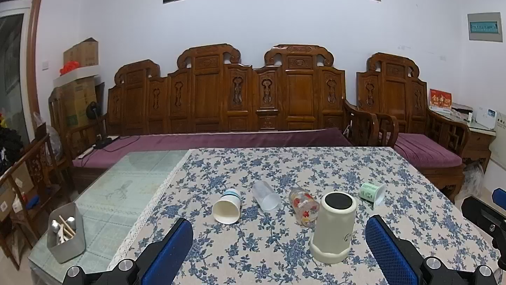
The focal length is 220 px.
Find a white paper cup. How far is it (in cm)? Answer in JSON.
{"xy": [227, 210], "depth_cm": 51.0}
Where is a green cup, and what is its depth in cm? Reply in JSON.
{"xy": [372, 192], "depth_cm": 56.7}
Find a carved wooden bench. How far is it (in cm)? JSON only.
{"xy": [228, 109], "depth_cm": 157.2}
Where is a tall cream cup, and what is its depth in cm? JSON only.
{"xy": [334, 233], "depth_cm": 37.3}
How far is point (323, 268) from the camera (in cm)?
39.3
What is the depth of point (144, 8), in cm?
127.6
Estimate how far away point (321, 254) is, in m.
0.400
